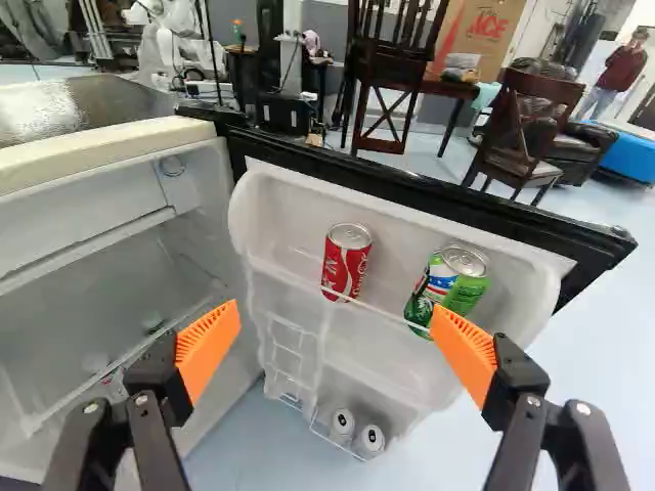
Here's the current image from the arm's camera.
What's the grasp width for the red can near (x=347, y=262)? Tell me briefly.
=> For the red can near (x=347, y=262), the width is 5.2 cm.
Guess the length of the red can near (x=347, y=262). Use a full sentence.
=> The true length of the red can near (x=347, y=262), not its pixel size, is 9.3 cm.
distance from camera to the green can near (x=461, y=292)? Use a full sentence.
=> Looking through the camera, the green can near (x=461, y=292) is about 24.7 cm away.
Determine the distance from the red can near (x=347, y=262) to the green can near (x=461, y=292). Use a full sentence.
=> The distance separating the red can near (x=347, y=262) and the green can near (x=461, y=292) is roughly 12.4 cm.
